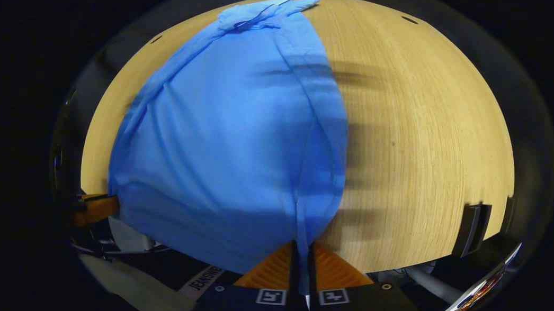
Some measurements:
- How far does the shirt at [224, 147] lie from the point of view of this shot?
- 15.2 centimetres
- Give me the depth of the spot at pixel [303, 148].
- 13.7 centimetres
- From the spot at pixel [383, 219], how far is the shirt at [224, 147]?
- 15.9 centimetres
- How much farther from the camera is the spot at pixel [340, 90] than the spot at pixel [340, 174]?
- 2.0 centimetres
